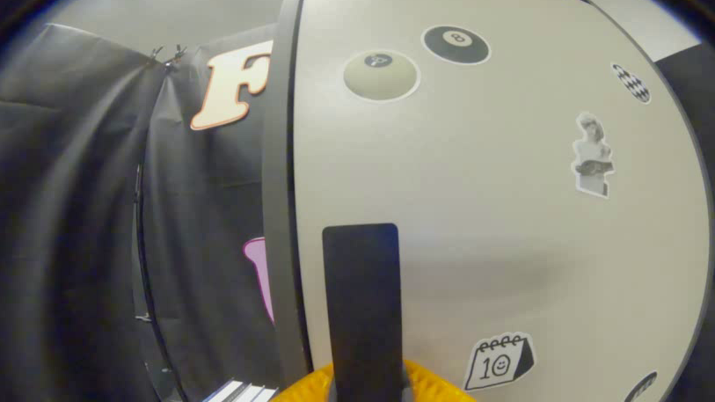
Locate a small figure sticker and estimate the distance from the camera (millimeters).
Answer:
[592, 155], 127 millimeters

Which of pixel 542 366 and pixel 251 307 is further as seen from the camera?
pixel 251 307

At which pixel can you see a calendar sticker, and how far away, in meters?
[498, 361], 0.119 meters

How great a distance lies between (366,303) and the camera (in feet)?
0.33

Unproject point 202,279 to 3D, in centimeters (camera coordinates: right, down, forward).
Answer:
(-37.3, 19.6, 59.4)

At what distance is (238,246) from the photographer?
603 millimetres

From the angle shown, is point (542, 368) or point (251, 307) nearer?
point (542, 368)

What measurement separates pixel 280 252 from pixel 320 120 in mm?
82

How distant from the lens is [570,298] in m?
0.12

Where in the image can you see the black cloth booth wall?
(65,275)

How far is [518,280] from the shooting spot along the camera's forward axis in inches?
4.91

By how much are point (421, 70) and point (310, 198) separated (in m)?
0.10

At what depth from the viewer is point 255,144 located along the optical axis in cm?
63.2

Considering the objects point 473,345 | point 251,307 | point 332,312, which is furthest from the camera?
point 251,307

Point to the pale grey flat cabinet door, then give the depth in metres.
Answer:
[505, 214], 0.130 metres

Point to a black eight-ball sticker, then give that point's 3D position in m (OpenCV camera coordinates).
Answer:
(455,44), at (0.058, -0.117, 0.149)

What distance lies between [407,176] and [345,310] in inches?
3.07

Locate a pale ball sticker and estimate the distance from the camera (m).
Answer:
(380, 75), 0.150 m

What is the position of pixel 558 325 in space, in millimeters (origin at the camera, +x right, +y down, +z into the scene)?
(113, 74, 118)

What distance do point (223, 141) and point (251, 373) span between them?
0.65 metres

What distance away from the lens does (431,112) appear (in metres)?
0.14

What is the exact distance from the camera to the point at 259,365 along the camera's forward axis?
547 mm

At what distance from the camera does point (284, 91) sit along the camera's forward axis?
0.501 ft
